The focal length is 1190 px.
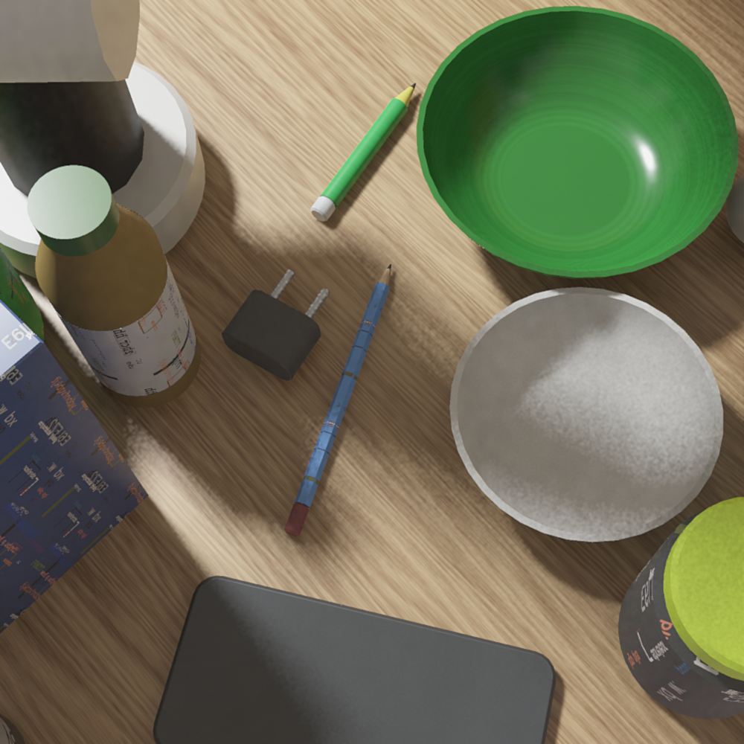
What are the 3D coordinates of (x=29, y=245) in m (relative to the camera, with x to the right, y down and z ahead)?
(-0.155, -0.057, 0.539)

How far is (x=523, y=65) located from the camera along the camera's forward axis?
0.584 metres

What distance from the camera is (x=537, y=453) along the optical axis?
1.725 feet

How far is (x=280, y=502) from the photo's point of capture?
1.721 feet

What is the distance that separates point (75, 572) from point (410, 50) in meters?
0.309

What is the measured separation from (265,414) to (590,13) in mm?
245

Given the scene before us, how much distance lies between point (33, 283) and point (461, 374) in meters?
0.213

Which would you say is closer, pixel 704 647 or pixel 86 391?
pixel 704 647

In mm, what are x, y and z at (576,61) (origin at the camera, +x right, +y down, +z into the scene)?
(101, -152, 585)

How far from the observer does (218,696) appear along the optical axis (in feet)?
1.591

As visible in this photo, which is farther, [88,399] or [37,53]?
[88,399]

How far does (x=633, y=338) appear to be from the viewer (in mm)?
530

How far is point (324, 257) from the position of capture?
0.571m

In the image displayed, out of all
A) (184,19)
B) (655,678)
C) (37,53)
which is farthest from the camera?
(184,19)

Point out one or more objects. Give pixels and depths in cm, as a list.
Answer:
- pen [361,155]: 58.1 cm
- bowl [586,414]: 53.2 cm

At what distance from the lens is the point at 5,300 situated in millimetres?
498

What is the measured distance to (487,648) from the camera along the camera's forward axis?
49.0cm

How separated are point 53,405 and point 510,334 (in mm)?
211
